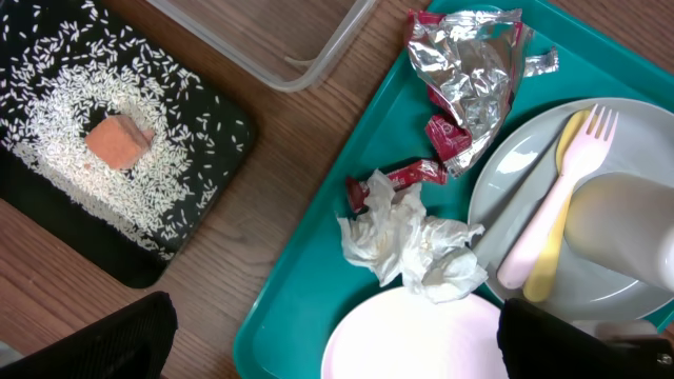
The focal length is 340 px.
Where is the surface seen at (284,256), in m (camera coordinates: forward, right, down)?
(0.299, -0.046, 0.057)

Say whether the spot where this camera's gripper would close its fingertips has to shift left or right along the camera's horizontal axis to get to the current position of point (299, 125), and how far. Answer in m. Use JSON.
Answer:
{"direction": "left", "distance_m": 0.032}

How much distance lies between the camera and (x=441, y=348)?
31.3 centimetres

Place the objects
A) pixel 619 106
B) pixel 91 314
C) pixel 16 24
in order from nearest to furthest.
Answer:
1. pixel 619 106
2. pixel 16 24
3. pixel 91 314

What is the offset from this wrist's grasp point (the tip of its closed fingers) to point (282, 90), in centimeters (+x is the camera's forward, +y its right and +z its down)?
(9.9, -3.0, -9.1)

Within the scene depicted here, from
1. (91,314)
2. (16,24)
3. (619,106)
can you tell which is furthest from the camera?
(91,314)

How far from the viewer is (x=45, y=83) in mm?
303

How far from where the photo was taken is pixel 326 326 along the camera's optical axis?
32.3cm

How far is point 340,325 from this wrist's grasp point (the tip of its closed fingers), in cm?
23.6

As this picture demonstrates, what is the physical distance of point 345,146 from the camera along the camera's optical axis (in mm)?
278

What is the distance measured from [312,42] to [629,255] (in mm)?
273

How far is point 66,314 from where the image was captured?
351mm

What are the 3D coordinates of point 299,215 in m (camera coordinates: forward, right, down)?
(0.308, -0.035, 0.022)

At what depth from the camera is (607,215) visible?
24.1 cm

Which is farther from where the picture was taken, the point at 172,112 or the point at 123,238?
the point at 123,238

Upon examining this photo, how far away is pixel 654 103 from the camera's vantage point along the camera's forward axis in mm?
260

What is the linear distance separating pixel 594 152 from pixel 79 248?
0.421 metres

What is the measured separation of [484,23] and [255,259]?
27.3 centimetres

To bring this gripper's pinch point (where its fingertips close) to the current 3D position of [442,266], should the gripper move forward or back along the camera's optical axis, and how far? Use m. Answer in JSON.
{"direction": "forward", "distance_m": 0.162}

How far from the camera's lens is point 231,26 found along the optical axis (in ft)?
0.931

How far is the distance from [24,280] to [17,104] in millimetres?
177

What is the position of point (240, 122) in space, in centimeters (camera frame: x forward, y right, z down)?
(29.4, -8.4, -5.8)

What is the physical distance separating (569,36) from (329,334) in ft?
1.042

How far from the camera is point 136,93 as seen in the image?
0.297m

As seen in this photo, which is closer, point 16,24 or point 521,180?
point 521,180

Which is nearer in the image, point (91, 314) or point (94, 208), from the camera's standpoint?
point (94, 208)

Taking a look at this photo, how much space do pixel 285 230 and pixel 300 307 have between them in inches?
3.00
